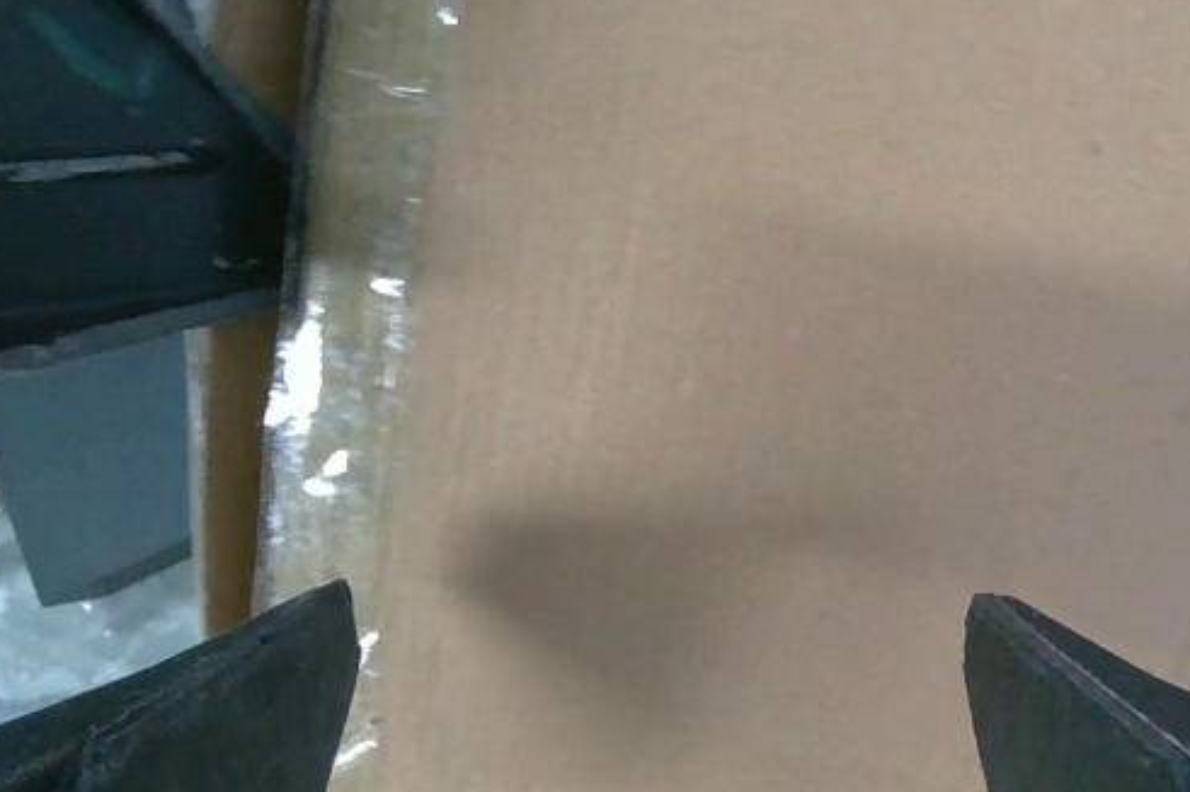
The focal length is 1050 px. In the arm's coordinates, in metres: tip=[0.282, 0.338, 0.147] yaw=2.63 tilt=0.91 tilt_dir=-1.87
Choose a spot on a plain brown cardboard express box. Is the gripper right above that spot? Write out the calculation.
Plain brown cardboard express box: at (987, 228)
Spot straight below the gripper: (702, 601)
Offset right in the picture ≈ 0.044 m
Offset up in the picture ≈ 0.059 m
Picture right, in the arm's axes = (cos(yaw), sin(yaw)) = (cos(2.63), sin(2.63)) = (-0.872, 0.490)
Picture up, in the arm's axes = (-sin(yaw), cos(yaw)) = (-0.490, -0.872)
Move = offset right * picture right + offset up * picture up = 0.044 * (-0.872, 0.490) + 0.059 * (-0.490, -0.872) = (-0.067, -0.030) m
Goal = tip + move = (0.282, 0.338) + (-0.067, -0.030) = (0.215, 0.308) m
Distance to move = sqrt((-0.067)^2 + (-0.030)^2) = 0.073 m
Lined up (within 0.02 m)? 0.073 >= 0.02, so no
